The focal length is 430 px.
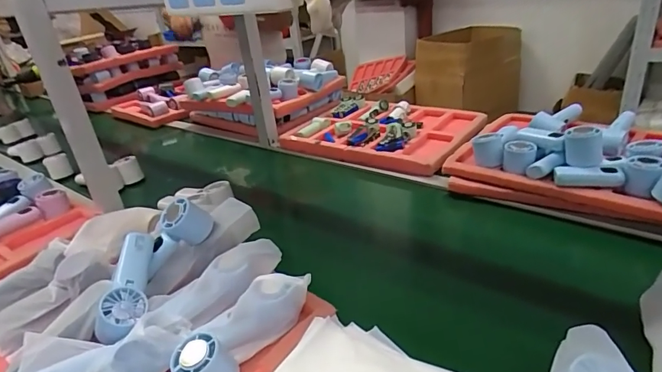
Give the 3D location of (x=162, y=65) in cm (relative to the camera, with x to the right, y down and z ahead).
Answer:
(-73.5, -52.4, 186.8)

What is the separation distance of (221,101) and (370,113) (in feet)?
1.456

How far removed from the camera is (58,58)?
724 millimetres

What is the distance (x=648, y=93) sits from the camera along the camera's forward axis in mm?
1932

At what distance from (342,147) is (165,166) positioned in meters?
0.695

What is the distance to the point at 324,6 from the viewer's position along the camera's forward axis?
1.141 feet

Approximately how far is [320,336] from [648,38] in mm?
1885

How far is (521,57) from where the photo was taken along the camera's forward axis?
225.1 cm

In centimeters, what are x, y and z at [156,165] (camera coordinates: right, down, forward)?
(-57.2, -6.9, 141.1)

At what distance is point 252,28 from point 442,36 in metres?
1.566

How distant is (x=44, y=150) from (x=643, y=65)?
7.328 feet

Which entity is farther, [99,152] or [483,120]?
[483,120]

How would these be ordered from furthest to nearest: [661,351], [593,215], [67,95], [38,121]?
[38,121] > [67,95] > [593,215] > [661,351]

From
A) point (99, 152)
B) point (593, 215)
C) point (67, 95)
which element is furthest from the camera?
point (99, 152)

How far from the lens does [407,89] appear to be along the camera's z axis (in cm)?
252.3

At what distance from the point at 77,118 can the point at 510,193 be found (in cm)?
79.6

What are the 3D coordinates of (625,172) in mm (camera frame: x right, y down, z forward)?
(456, -22, 665)

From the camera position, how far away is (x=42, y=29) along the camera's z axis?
0.699 meters

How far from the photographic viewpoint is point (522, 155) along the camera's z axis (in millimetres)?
753

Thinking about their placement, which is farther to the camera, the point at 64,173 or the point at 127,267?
the point at 64,173

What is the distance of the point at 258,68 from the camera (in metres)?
1.144

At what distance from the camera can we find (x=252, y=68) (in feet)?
3.828

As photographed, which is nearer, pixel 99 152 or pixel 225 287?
pixel 225 287
